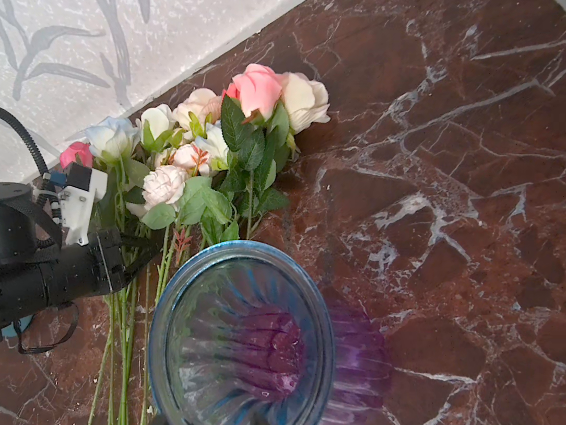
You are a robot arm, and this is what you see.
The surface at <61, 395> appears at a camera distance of 45.6cm.
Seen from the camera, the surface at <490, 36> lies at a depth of 42.6cm.
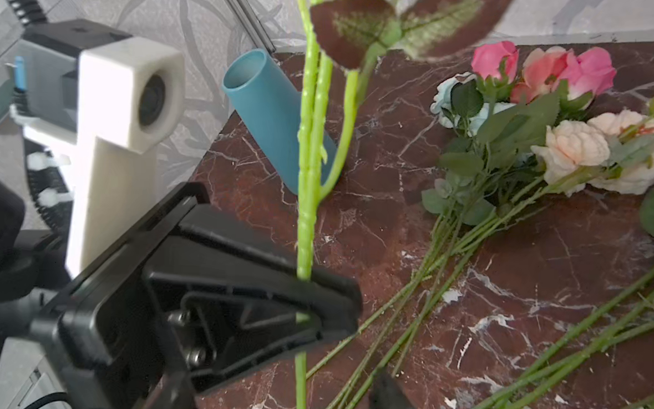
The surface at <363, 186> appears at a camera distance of 56.8cm.
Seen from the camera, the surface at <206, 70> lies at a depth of 80.3cm.
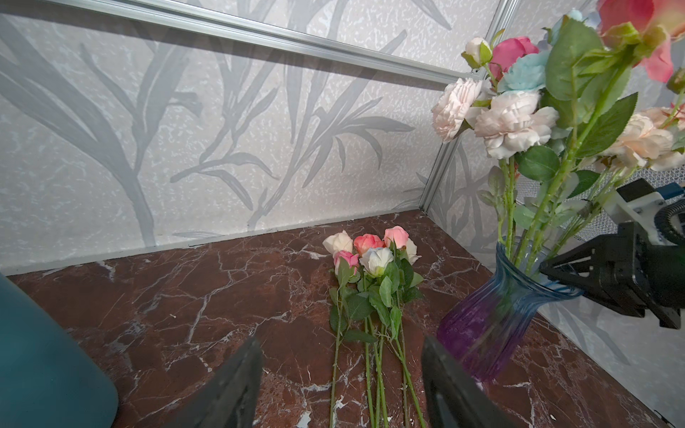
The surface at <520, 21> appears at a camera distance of 59.3cm.
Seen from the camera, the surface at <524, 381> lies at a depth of 42.3cm.
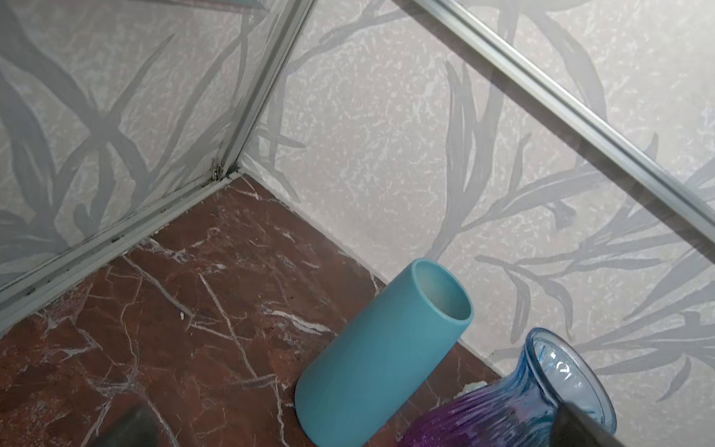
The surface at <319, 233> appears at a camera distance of 70.2cm.
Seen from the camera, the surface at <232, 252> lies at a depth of 56.1cm.
